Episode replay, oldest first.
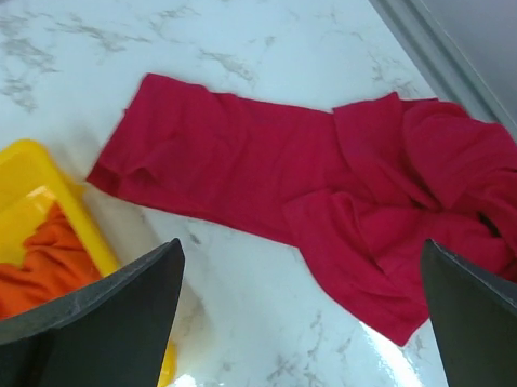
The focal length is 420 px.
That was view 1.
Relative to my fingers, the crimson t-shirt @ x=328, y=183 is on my right.
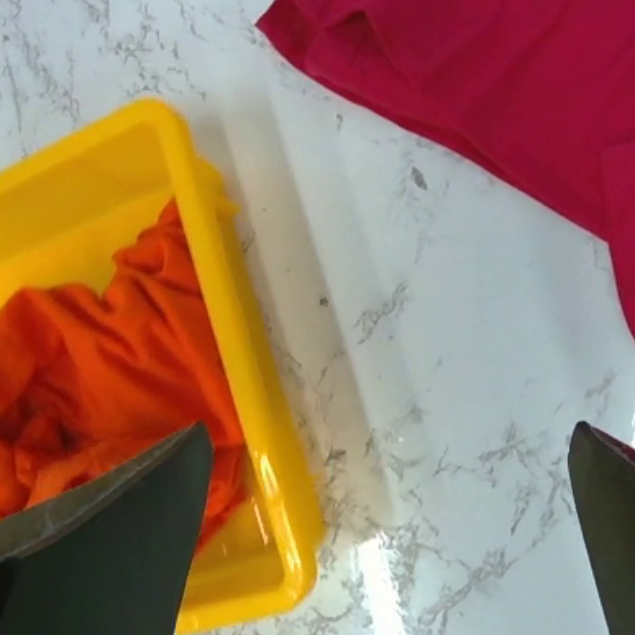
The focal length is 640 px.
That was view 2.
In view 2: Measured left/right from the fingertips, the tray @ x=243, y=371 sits 6.5 centimetres left.
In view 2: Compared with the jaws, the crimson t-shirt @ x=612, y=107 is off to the right.
